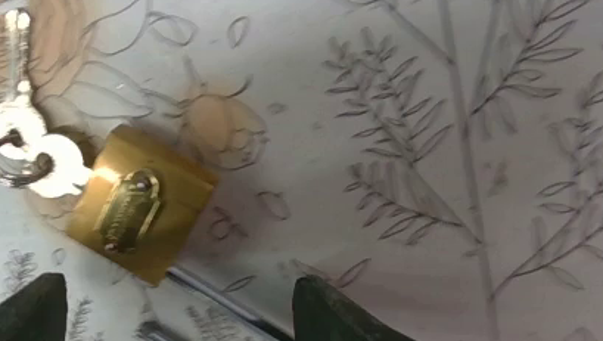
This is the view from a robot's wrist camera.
**Question:** how far is pixel (351,157) from the brass padlock @ (146,204) in real life
Give it in inches. Leave out the unit.
**Answer:** 1.8

**Question:** Please tell me the depth of the brass padlock @ (146,204) as seen from the camera. Give it in inches. Leave out the unit.
**Answer:** 5.4

**Question:** Work out how far pixel (233,264) is from pixel (208,92). Give it in inches. Leave out the unit.
**Answer:** 1.6

